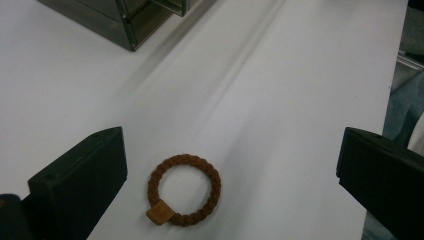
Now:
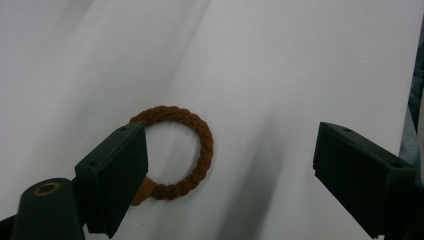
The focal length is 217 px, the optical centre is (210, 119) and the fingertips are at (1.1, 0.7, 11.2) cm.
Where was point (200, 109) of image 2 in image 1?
[215, 161]
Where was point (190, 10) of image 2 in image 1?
[217, 87]
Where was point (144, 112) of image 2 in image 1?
[167, 160]
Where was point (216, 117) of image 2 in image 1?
[225, 168]
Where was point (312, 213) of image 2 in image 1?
out of view
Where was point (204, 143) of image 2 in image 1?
[214, 186]
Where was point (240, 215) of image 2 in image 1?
out of view
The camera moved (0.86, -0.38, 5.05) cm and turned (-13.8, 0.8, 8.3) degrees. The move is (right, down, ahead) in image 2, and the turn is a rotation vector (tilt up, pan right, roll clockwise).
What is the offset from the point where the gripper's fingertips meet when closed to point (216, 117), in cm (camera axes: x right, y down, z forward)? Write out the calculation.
Match in image 1: (225, 168)
Lens distortion: small
With the camera's turn undone = (225, 168) rotated by (13.8, -0.8, -8.3) degrees = (225, 113)
Parallax in x = 225 − 216 = 9 px, too small to triangulate
Estimated depth ≈ 13.2 cm
Right of the camera = (x − centre x) × depth / focal length = (216 − 210) × 13.2 / 217 = 0.4 cm
Down from the camera = (y − centre y) × depth / focal length = (117 − 119) × 13.2 / 217 = -0.1 cm
From the fingertips = (right, down, depth) − fingertips = (0.4, -0.1, 13.2) − (1.1, 0.7, 11.2) = (-0.7, -0.8, 2.0) cm
Would the fingertips close on that exact spot? no
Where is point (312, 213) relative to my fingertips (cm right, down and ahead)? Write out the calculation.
Match in image 1: out of view, so can't triangulate
Estimated depth ≈ 12.3 cm
Right of the camera = (x − centre x) × depth / focal length = (312 − 210) × 12.3 / 217 = 5.8 cm
Down from the camera = (y − centre y) × depth / focal length = (213 − 119) × 12.3 / 217 = 5.3 cm
From the fingertips = (right, down, depth) − fingertips = (5.8, 5.3, 12.3) − (1.1, 0.7, 11.2) = (4.7, 4.6, 1.1) cm
Would the fingertips close on that exact spot? no
